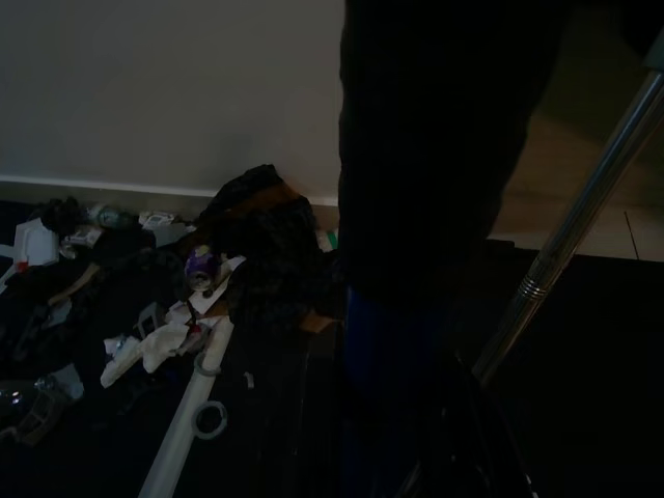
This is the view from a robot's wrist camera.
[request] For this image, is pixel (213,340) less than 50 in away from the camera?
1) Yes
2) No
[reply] 1
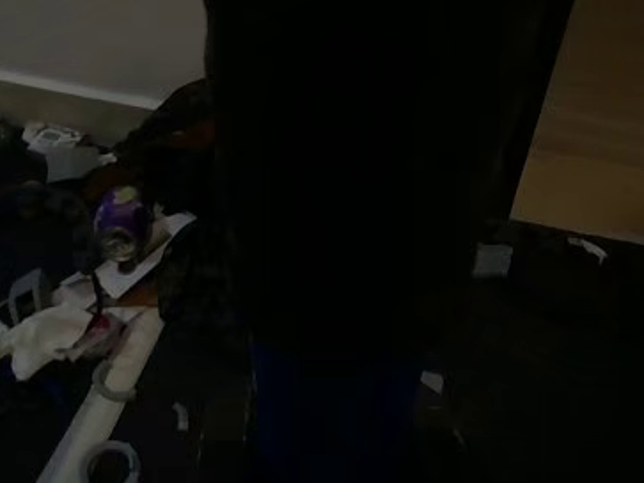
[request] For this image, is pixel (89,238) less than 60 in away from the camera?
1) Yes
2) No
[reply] 1
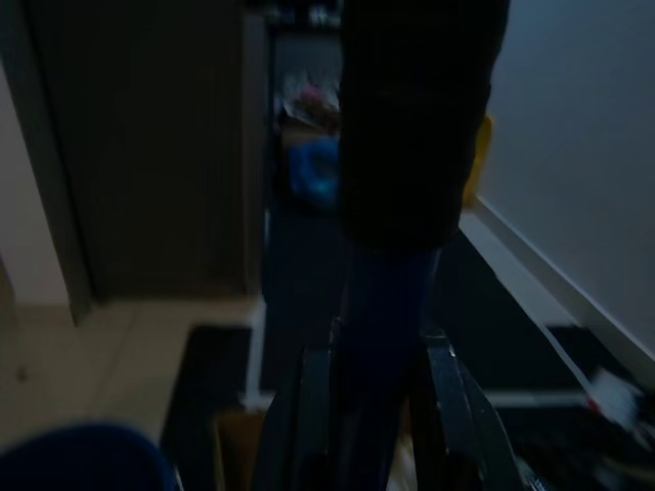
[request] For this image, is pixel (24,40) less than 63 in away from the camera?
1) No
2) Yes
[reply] 2
